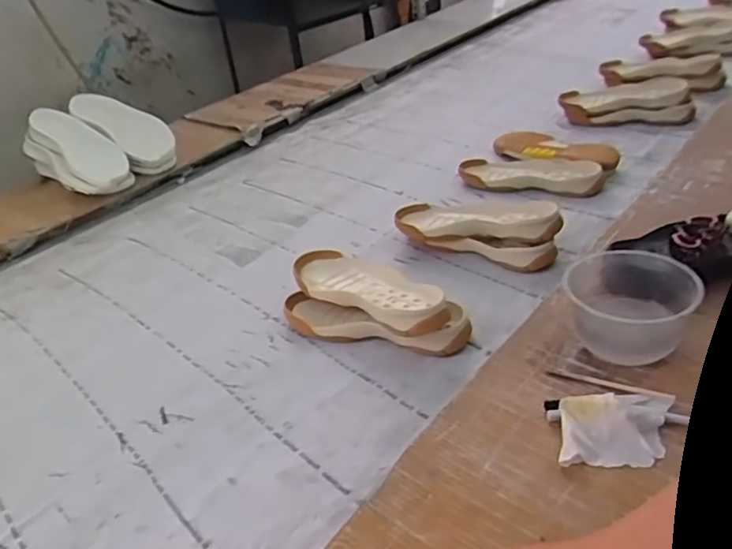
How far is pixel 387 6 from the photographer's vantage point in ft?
8.694

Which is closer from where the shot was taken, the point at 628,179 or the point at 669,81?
the point at 628,179

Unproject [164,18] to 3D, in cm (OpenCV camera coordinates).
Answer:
(-82.6, -105.0, 259.1)

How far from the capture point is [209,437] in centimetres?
69.8

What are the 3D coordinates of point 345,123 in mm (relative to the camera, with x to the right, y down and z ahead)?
(-49, -352, 1472)

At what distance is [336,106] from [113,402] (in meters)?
1.015

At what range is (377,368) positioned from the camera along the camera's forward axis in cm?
76.8

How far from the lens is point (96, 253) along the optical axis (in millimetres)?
1088

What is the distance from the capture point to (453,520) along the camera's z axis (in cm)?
55.1

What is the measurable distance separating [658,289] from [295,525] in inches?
18.66

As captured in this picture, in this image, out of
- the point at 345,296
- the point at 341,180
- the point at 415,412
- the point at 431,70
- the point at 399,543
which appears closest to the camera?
the point at 399,543

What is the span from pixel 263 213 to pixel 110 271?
0.280 m

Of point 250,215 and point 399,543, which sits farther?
point 250,215

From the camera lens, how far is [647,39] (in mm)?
1615

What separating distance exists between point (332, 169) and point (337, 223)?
0.235m

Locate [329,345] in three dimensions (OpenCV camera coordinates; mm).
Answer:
(-47, 92, 812)

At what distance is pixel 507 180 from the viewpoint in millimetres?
1131

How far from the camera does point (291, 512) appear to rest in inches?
24.04

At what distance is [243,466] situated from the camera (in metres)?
0.663

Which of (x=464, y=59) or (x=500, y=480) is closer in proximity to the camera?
(x=500, y=480)

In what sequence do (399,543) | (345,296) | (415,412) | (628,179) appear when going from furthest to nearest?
(628,179)
(345,296)
(415,412)
(399,543)

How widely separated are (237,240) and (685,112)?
3.033 feet

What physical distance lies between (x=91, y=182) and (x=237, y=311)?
1.702 feet
